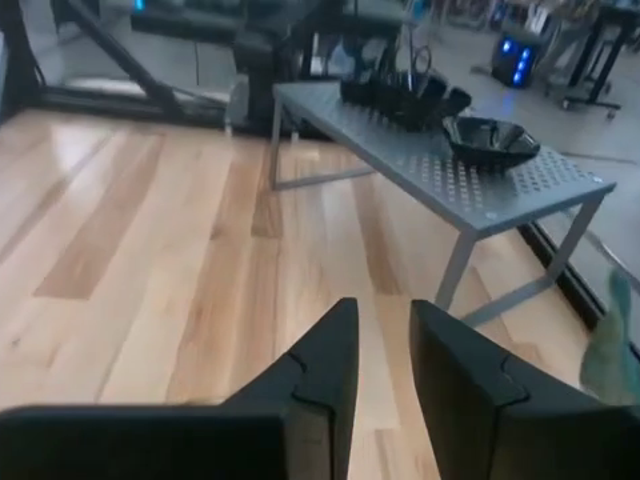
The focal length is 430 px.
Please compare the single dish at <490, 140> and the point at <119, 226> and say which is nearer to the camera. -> the single dish at <490, 140>
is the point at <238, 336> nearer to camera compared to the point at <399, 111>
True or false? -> true
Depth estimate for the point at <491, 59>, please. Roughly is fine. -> 188 in
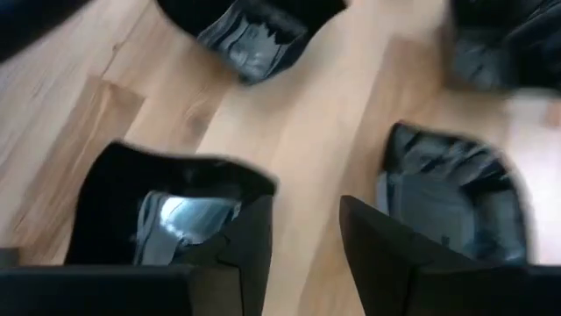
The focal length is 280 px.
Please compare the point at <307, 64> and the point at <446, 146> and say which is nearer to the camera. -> the point at <446, 146>
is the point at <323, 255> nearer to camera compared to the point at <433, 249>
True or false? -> false
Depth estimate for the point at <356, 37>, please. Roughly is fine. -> 8 in
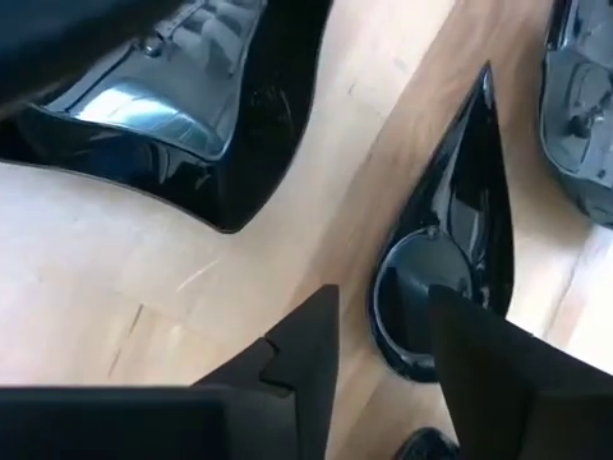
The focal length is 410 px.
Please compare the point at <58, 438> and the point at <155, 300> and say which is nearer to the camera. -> the point at <58, 438>
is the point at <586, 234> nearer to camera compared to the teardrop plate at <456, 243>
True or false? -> false
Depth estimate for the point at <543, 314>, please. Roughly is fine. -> 6 in
